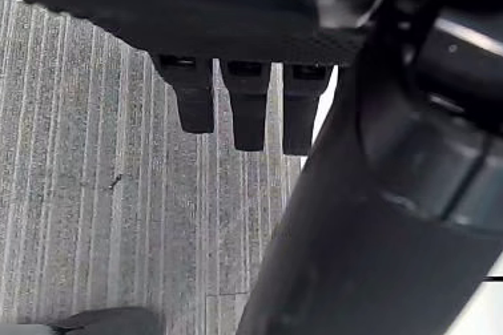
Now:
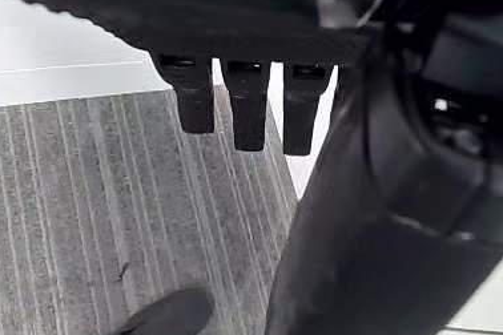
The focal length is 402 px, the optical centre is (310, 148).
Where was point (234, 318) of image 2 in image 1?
[209, 255]
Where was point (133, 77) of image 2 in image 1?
hidden
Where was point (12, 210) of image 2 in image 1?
[28, 99]
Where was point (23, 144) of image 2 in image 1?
[54, 42]
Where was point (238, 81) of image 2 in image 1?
on the gripper
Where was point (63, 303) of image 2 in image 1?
[52, 195]
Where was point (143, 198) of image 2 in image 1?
[151, 120]
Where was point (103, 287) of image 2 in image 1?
[92, 191]
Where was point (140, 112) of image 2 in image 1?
hidden
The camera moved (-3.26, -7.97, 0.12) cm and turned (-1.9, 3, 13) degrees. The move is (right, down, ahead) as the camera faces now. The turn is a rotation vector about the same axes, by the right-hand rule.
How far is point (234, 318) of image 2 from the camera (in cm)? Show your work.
Match in image 1: (209, 255)
Lens distortion: small
Without the rotation = (209, 255) rotated by (1.9, -3, -13) degrees = (213, 265)
Disparity in y = 265 - 318 = -53 px
Pixels from centre = 265 - 148 = 117 px
Depth = (focal length * move down - pixels from centre * move ahead) / disparity = (402 * (-7.97) - 117 * 0.12) / (-53) = (-3203.94 - 14.04) / (-53) = -3217.98 / (-53) = 60.7 cm
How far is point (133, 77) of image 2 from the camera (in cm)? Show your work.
Match in image 1: hidden, so can't triangulate
Estimated depth: about 62.5 cm
